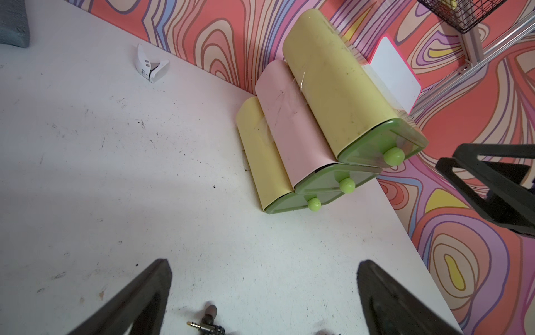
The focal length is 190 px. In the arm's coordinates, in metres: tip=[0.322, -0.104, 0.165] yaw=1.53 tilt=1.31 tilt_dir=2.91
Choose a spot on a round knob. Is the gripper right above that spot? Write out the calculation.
Round knob: at (394, 156)
Spot straight below the gripper: (180, 315)
Gap right in the image ≈ 0.173 m
Gap up in the image ≈ 0.147 m
Image right, in the arm's axes = (cos(yaw), sin(yaw)) = (cos(1.53), sin(1.53)) = (0.041, 0.999)
Image up, in the arm's axes = (-sin(yaw), cos(yaw)) = (-0.999, 0.041)
Move = gap right × image right + gap up × image up = 0.173 × (0.041, 0.999) + 0.147 × (-0.999, 0.041) = (-0.140, 0.179) m
Goal = tip + move = (0.322, -0.104) + (-0.140, 0.179) = (0.182, 0.075) m
Distance to move = √((-0.140)² + 0.179²) = 0.227 m
Lined up (within 0.02 m)? 0.227 ≥ 0.02, so no
